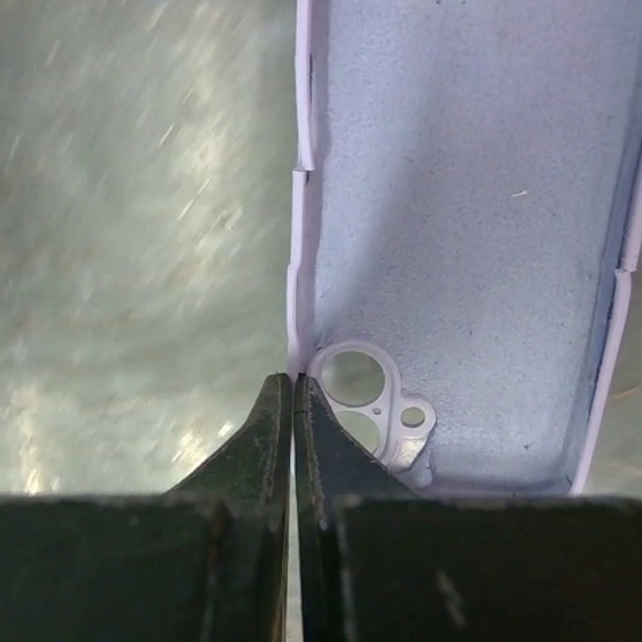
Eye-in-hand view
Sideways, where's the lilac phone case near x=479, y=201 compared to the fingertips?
Maybe 48mm right.
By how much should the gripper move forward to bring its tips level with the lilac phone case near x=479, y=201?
Around 35mm forward.
